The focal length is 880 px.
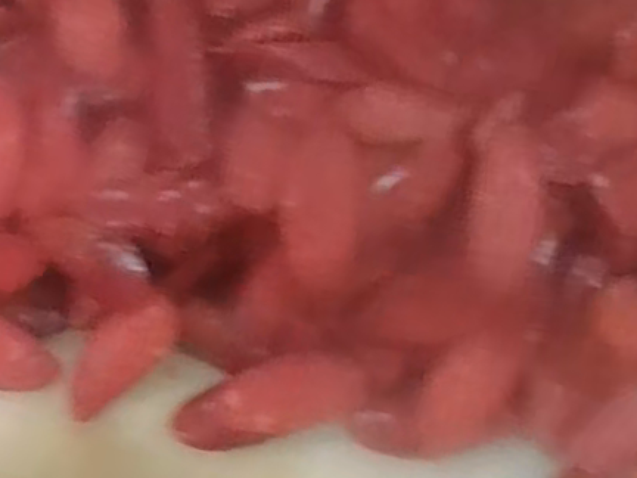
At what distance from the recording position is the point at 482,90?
454 mm

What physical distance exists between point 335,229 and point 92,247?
0.13m

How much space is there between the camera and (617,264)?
0.46m

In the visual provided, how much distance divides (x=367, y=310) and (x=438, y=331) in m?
0.04

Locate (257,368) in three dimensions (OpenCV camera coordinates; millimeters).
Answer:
(-32, 68, 459)

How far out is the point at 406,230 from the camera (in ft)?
1.49

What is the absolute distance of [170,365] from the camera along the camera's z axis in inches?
17.98

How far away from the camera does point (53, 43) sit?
1.515ft

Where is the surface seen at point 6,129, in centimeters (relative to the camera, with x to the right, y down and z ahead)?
(-16.4, -5.8, 45.6)

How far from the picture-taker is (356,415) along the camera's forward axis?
44.7 cm

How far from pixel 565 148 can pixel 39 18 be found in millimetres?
285

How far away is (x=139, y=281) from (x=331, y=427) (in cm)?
12.5

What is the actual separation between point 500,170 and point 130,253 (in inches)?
7.69

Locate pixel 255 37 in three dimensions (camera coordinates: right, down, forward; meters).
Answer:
(-0.033, -0.107, 0.465)

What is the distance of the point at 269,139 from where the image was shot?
0.46 metres

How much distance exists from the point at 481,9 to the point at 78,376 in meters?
0.28

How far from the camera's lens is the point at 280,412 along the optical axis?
0.44 m

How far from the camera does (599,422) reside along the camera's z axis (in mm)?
450
